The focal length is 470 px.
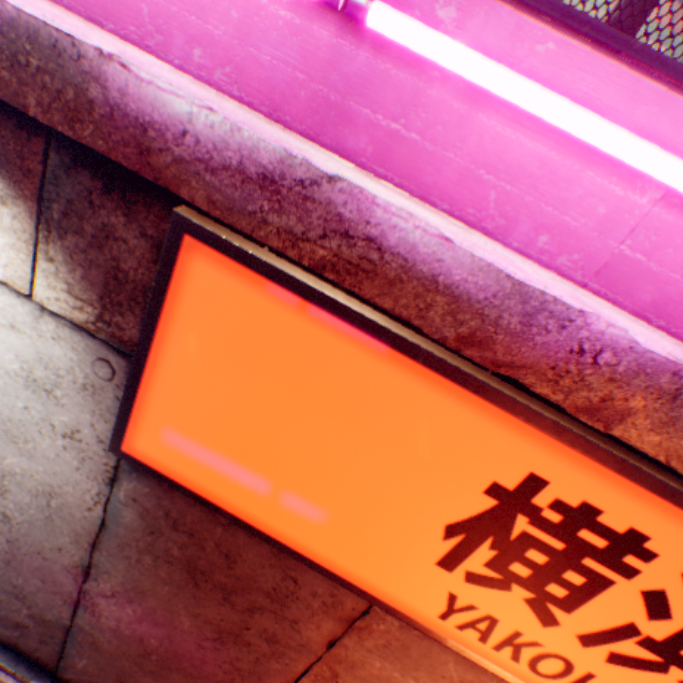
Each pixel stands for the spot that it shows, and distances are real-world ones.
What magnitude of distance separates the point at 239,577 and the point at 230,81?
10.4ft

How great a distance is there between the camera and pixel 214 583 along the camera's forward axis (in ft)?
11.2

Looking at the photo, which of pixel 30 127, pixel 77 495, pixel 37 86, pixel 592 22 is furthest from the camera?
pixel 77 495

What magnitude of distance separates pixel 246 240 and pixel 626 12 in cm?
236

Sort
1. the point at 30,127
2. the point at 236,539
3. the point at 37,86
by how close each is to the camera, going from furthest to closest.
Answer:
the point at 236,539
the point at 30,127
the point at 37,86

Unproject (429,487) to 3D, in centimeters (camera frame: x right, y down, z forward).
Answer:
(45, 78, 246)

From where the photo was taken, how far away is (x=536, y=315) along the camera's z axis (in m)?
1.97

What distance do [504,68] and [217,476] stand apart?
248cm

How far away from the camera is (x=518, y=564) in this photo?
2.53 meters

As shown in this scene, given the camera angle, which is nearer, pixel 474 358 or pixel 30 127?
pixel 474 358

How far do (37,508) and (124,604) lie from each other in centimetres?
115

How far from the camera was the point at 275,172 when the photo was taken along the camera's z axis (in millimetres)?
1959

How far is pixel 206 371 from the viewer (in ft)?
8.10

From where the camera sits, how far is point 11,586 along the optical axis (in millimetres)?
4125

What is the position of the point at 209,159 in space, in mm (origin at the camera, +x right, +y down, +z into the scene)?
(-558, -746, 1991)

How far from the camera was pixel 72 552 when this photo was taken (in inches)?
143

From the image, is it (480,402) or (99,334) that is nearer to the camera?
(480,402)

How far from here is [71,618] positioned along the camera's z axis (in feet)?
13.5

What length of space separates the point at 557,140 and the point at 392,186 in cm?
70

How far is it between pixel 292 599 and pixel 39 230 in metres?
2.94

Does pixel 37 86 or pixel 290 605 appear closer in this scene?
pixel 37 86

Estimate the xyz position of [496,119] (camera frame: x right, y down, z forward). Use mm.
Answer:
(652, -940, 2222)

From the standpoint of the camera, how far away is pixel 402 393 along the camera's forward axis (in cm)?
228
